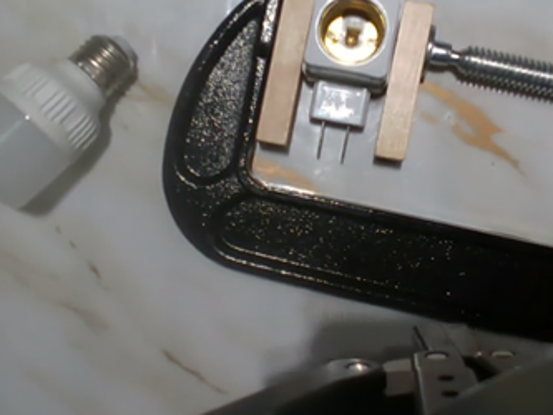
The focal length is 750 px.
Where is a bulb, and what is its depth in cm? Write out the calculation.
Location: (24, 133)
Opposite edges: (12, 72), (84, 152)
Size in the image = sqrt((84 - 12)^2 + (152 - 72)^2) = 108 px
Physical size ≈ 4.7 cm
Depth = focal length * physical size / size in the image = 750 * 4.7 / 108 = 32.6 cm
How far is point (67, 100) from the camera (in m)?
0.34
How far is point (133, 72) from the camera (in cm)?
37.6
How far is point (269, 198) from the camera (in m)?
0.36
